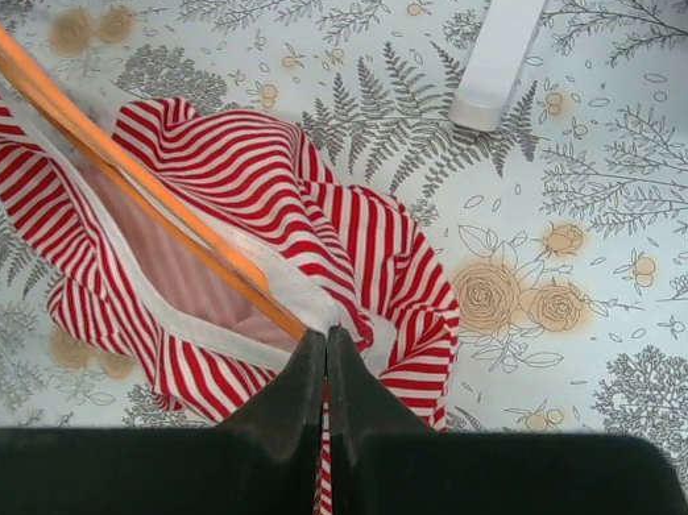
Figure out whether pixel 340,345 or pixel 376,3 is nearer the camera.
Answer:
pixel 340,345
How far away does pixel 579,506 sit from the point where this was shot in millimeters? Roughly is fine.
Answer:
31
Check if pixel 647,306 is closer to camera than pixel 253,58.
Answer:
Yes.
Estimate the camera's range to pixel 165,75. Use millimeters. Roughly is fine.
Answer:
375
What's the z-distance of pixel 210,33 from the camera in millimeters? Roughly is fine.
Answer:
370
